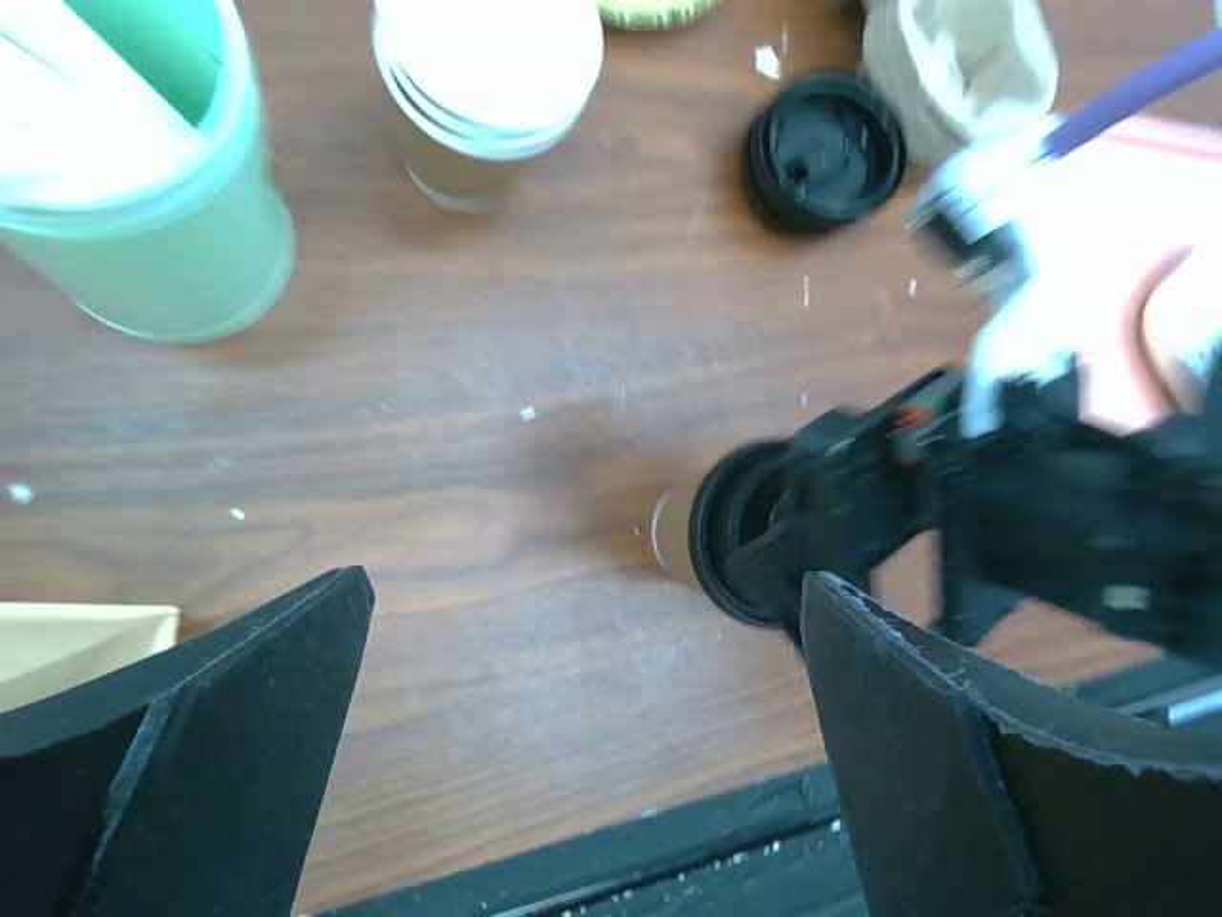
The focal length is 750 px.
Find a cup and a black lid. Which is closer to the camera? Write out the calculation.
Cup: pixel (489, 81), depth ≈ 29.2 cm
Black lid: pixel (825, 157), depth ≈ 44.1 cm
Depths: 29.2 < 44.1
Closer: cup
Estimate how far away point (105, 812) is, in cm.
7.2
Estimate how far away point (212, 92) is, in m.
0.29
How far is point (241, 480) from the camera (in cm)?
35.6
